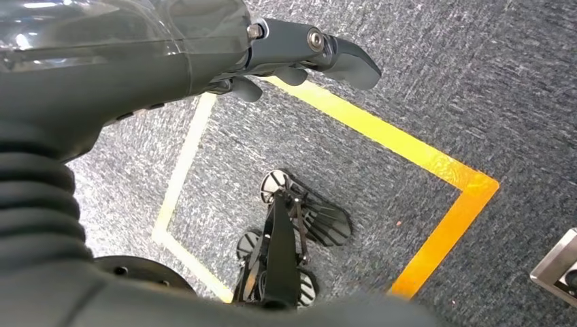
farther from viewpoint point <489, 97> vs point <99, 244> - Point <99, 244>
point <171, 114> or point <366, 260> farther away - Point <171, 114>
